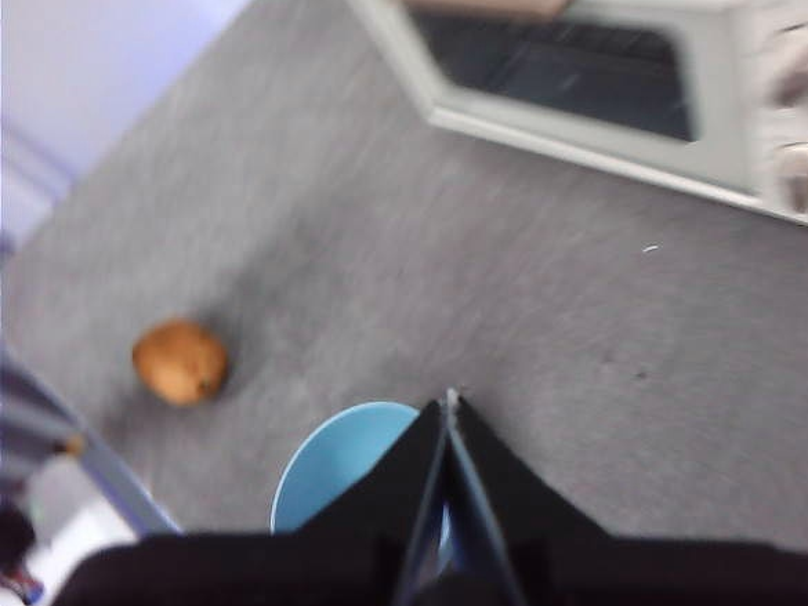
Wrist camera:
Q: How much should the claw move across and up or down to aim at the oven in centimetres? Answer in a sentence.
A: Aligning the claw with the oven in the gripper's own frame takes 11.3 cm to the right and 5.9 cm up.
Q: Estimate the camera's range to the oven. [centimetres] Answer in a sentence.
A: The picture puts the oven at a depth of 35.8 cm.
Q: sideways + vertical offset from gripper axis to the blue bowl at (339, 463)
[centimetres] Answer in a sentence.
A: In the wrist camera view, aligning the jaws with the blue bowl takes a move of 7.3 cm to the left and 17.7 cm down.
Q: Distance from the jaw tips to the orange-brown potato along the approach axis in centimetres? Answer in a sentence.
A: The axial distance from the jaws to the orange-brown potato is 32.3 cm.
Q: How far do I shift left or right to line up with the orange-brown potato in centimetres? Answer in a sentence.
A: The lateral shift required before the jaws line up with the orange-brown potato is 21.2 cm to the left.
